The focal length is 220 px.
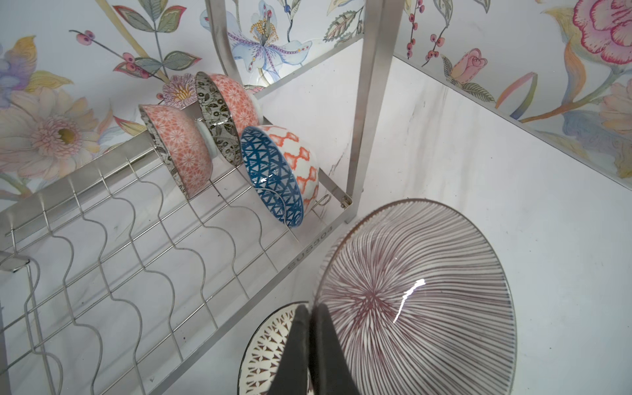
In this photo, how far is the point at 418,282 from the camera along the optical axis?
14.5 centimetres

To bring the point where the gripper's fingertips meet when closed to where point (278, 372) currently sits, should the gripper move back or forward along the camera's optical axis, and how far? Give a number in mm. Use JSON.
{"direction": "back", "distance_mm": 32}

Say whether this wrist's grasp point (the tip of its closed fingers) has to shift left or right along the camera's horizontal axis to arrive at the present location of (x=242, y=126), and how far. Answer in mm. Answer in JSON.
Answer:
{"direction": "left", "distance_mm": 84}

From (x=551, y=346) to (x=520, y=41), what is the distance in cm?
43.0

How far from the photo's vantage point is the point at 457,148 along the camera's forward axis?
36.4 centimetres

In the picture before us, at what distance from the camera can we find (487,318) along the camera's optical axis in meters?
0.125

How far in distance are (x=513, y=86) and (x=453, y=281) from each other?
1.551ft

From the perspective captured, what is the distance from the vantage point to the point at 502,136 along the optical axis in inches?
14.55

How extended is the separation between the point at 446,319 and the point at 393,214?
72mm

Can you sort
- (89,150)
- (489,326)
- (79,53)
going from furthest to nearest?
(89,150)
(79,53)
(489,326)

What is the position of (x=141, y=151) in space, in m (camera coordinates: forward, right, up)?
(0.327, -0.254, 0.055)

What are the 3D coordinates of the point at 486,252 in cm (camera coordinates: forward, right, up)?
(12.3, 9.7, -3.2)

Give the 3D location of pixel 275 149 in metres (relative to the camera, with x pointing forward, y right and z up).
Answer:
(0.216, -0.037, 0.039)

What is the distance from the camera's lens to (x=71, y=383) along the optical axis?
0.240 metres

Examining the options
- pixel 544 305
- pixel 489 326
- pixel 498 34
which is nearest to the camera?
pixel 489 326

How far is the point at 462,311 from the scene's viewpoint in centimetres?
13.4

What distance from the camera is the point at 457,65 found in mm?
476

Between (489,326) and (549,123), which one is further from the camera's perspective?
(549,123)

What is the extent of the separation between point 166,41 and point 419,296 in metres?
0.459

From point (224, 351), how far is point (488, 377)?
0.247 m

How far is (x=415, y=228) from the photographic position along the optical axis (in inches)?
5.24

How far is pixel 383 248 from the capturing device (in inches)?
5.58

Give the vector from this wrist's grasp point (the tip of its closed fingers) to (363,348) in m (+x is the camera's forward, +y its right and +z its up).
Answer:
(0.037, 0.030, -0.036)

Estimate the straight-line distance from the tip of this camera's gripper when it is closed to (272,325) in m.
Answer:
0.147

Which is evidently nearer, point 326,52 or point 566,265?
point 566,265

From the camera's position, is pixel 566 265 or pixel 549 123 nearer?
pixel 566 265

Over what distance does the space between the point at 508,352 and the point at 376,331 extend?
0.218ft
